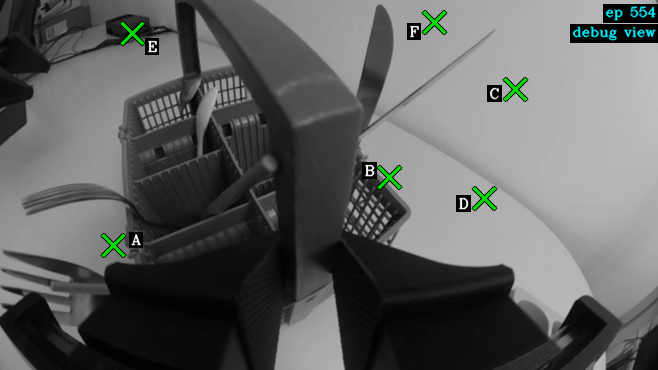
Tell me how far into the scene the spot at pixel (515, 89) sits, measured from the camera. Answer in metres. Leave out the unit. 0.334
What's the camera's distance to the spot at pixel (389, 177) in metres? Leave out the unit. 0.368
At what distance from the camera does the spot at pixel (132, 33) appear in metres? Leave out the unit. 0.553
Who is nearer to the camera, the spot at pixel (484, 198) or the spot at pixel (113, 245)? spot at pixel (113, 245)
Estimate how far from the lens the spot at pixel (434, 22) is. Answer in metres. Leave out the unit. 0.343
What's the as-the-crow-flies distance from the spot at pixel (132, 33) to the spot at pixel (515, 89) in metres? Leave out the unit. 1.087
